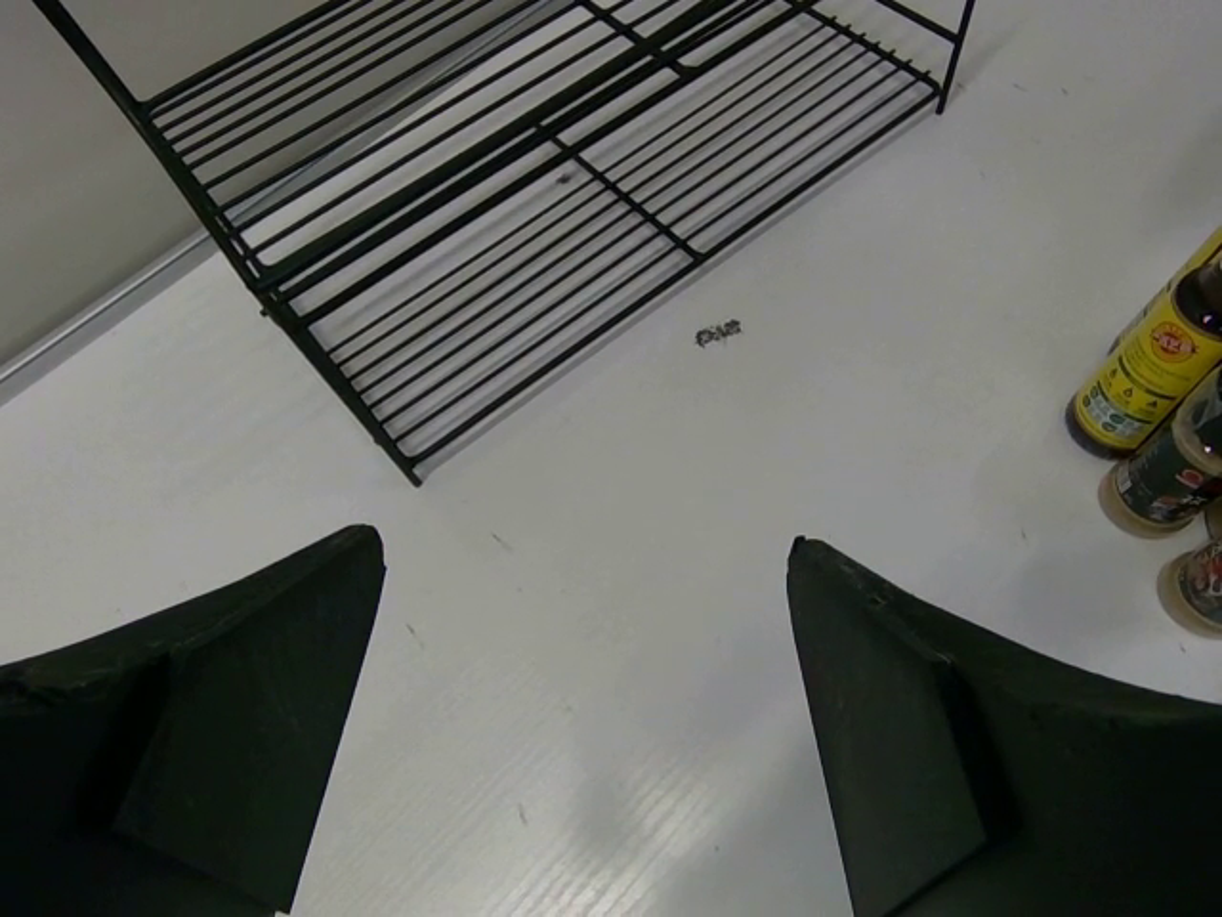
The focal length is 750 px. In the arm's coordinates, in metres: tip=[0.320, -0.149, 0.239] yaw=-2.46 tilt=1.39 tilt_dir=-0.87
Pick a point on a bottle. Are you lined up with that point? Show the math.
Bottle: pixel (1165, 354)
Going straight down, the gripper lands at: (661, 739)
Gap right in the image ≈ 0.224 m
Gap up in the image ≈ 0.140 m
Image right, in the arm's axes = (cos(yaw), sin(yaw)) = (cos(-2.46), sin(-2.46)) = (-0.777, -0.630)
Image up, in the arm's axes = (-sin(yaw), cos(yaw)) = (0.630, -0.777)
Move = gap right × image right + gap up × image up = 0.224 × (-0.777, -0.630) + 0.140 × (0.630, -0.777) = (-0.086, -0.250) m
New position = tip + move = (0.320, -0.149) + (-0.086, -0.250) = (0.234, -0.399) m
Length of the move = √((-0.086)² + (-0.250)²) = 0.264 m
Lined up (within 0.02 m)? 0.264 ≥ 0.02, so no
